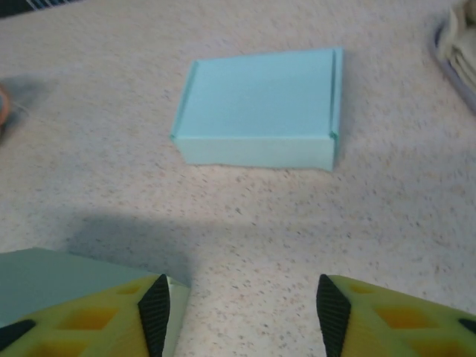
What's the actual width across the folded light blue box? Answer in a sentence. Width-wise, the folded light blue box comes in at 15 centimetres.
